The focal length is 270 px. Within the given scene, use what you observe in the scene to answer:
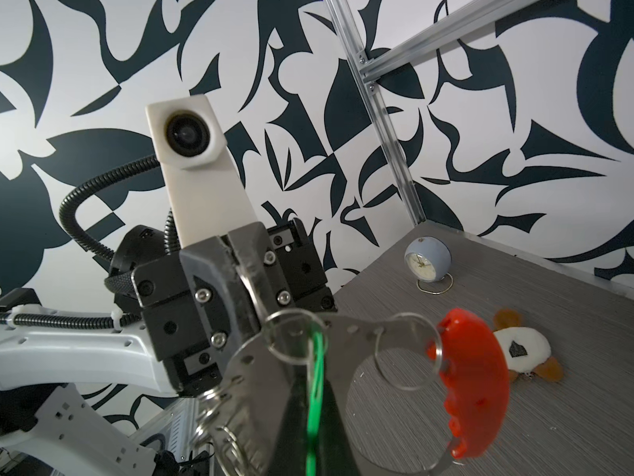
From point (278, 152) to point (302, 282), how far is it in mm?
535

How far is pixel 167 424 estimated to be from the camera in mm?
677

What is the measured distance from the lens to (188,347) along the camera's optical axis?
0.463ft

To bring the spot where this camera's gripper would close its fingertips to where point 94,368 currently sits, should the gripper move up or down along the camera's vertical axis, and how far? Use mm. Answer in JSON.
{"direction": "down", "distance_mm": 65}

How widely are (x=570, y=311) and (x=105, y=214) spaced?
0.87 m

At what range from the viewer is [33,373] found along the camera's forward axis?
248 mm

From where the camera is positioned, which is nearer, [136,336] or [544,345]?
[136,336]

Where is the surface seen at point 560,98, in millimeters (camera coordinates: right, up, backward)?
(328, 176, -362)

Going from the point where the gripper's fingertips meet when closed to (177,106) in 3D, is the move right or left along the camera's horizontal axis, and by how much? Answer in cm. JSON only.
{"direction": "left", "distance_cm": 7.1}

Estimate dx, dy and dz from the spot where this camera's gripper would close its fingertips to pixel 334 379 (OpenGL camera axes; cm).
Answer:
(1.0, -0.9, -2.7)

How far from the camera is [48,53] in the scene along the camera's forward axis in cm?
47.3

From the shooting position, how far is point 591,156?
0.37 m

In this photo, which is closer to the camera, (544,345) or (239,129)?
(544,345)

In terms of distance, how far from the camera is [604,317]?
0.38 metres

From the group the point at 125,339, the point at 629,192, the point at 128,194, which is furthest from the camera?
the point at 128,194

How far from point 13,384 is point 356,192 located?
0.69m

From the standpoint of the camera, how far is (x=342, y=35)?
621 mm

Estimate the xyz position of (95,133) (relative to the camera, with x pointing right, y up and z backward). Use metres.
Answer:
(-0.440, 0.194, -0.525)

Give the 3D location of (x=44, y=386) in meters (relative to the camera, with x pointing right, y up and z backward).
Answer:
(-0.313, -0.159, -0.299)

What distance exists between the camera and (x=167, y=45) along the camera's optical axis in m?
0.53

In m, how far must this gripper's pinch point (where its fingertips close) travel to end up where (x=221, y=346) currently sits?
0.06

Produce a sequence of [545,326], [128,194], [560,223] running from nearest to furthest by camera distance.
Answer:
[545,326] → [560,223] → [128,194]

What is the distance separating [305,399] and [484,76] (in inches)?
20.93

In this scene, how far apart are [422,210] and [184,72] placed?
0.69 m

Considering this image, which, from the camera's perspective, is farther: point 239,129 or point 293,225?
point 239,129

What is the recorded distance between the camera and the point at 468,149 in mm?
537

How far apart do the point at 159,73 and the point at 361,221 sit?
1.888 ft
